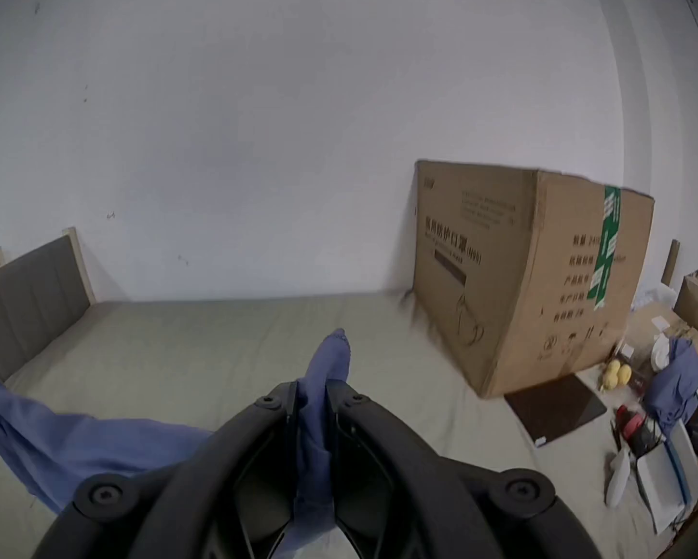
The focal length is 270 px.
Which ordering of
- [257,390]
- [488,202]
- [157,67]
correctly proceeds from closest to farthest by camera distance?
[488,202] < [257,390] < [157,67]

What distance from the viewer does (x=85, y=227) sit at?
32.05 inches

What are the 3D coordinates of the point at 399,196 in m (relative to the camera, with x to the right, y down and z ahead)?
(0.189, -0.299, 0.961)

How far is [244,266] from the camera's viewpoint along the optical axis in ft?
3.25

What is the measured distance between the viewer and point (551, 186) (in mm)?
375

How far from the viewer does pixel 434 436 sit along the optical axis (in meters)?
0.48

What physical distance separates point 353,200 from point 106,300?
1225 mm

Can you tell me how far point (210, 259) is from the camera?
0.96m

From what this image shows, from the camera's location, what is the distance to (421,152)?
902mm

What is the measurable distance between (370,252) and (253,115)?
65.4 cm

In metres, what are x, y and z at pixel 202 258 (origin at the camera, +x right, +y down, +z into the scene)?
(-0.565, -0.078, 0.956)

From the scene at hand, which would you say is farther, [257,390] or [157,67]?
[157,67]

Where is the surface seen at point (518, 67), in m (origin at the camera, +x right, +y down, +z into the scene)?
(0.738, -0.845, 0.772)

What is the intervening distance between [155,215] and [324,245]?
26.78 inches

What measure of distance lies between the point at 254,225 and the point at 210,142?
0.35 m

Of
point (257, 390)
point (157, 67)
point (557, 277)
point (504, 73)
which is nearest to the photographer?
point (557, 277)

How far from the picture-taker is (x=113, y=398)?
477 millimetres

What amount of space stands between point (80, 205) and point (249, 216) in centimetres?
82.9

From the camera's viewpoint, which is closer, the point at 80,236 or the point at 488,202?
the point at 488,202

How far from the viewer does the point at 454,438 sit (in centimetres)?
47.4

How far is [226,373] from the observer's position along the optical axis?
2.068 feet

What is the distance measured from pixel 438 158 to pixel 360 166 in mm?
298

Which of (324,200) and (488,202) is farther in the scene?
(324,200)
